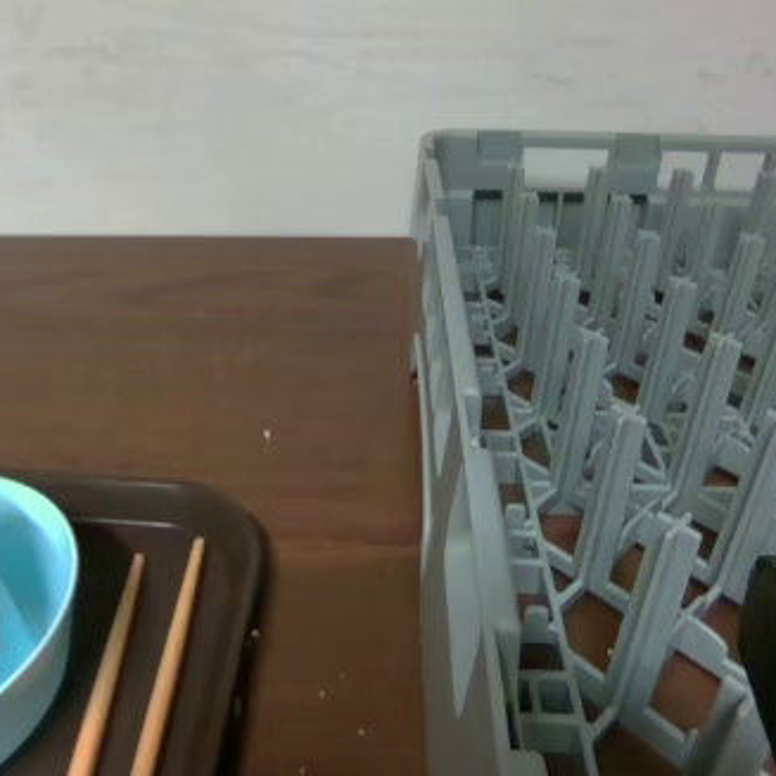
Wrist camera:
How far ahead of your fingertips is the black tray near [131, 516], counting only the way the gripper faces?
20.6 centimeters

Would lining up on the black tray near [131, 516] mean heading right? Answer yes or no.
no

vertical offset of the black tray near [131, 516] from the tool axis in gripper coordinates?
13.9 centimeters down

